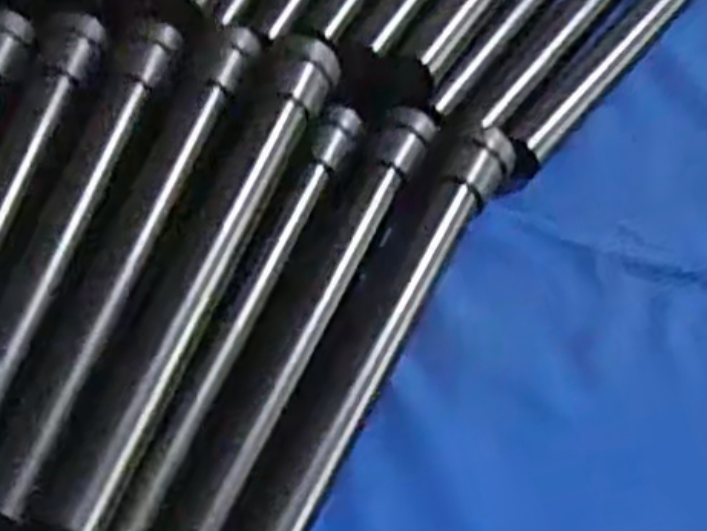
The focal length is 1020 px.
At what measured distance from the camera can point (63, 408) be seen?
1.284 feet

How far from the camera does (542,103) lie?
1.715 feet

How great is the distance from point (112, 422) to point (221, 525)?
5.7 centimetres

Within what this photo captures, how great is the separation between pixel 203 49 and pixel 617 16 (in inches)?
8.88

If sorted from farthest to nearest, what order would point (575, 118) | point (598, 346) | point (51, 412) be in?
point (575, 118)
point (598, 346)
point (51, 412)

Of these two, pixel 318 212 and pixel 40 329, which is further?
pixel 318 212

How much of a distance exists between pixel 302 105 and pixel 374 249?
0.243 feet

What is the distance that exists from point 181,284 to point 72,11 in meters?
0.16

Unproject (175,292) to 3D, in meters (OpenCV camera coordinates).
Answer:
(-0.073, 0.011, 0.420)

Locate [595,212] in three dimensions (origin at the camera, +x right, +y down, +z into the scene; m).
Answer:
(0.117, -0.026, 0.496)

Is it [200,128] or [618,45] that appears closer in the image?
[200,128]

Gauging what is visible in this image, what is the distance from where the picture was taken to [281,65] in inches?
18.75

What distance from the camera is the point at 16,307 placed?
41.4 cm

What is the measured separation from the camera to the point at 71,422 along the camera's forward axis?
0.39m

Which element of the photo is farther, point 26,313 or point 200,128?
point 200,128

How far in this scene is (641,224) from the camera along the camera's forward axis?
0.49 meters

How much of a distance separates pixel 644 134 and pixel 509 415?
0.18 meters

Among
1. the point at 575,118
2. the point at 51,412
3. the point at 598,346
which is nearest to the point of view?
the point at 51,412

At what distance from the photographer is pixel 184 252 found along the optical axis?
1.412 feet

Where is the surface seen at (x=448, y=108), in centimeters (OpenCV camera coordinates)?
(4.7, -7.8, 51.2)

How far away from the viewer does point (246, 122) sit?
46.2cm

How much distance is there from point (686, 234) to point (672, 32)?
12.9cm

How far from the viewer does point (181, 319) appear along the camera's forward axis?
1.364 ft
